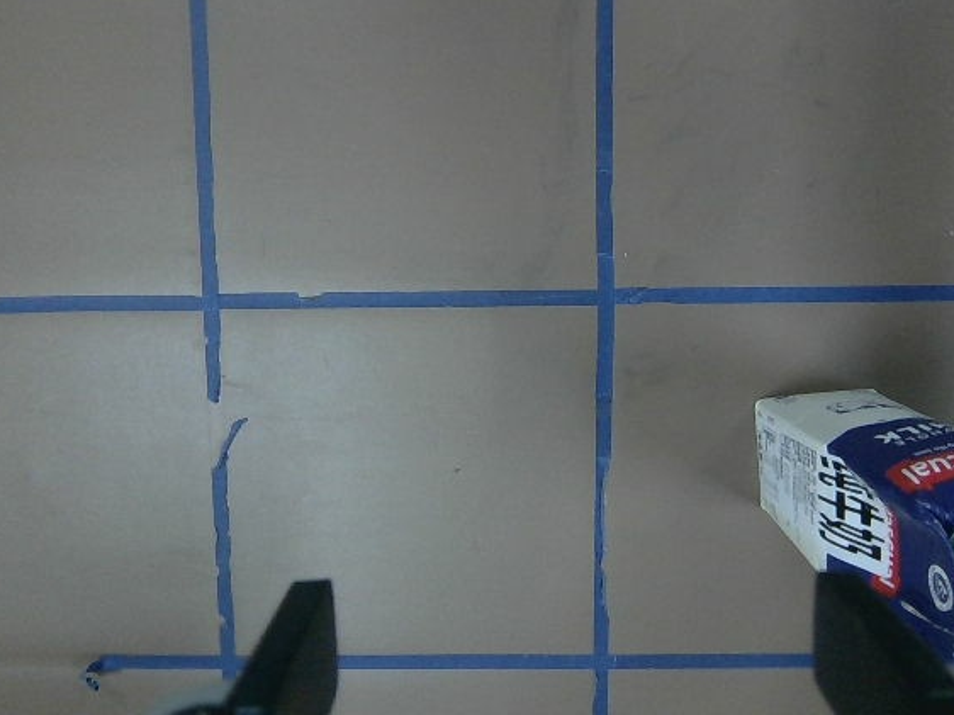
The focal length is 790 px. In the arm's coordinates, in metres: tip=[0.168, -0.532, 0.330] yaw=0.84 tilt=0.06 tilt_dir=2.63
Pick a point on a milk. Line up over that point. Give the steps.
Milk: at (900, 522)
Spot straight below the gripper: (539, 372)
Error right in the picture ≈ 0.151 m
Error up in the picture ≈ -0.047 m
Picture right, in the arm's axes = (cos(yaw), sin(yaw)) = (cos(0.84), sin(0.84)) = (0.667, 0.745)
Picture up, in the arm's axes = (-sin(yaw), cos(yaw)) = (-0.745, 0.667)
Move = error right × picture right + error up × picture up = 0.151 × (0.667, 0.745) + (-0.047) × (-0.745, 0.667) = (0.136, 0.081) m
Goal = tip + move = (0.168, -0.532) + (0.136, 0.081) = (0.304, -0.451) m
Distance to move = √(0.136² + 0.081²) = 0.158 m
Lined up before the move (within 0.02 m)? 0.158 ≥ 0.02, so no
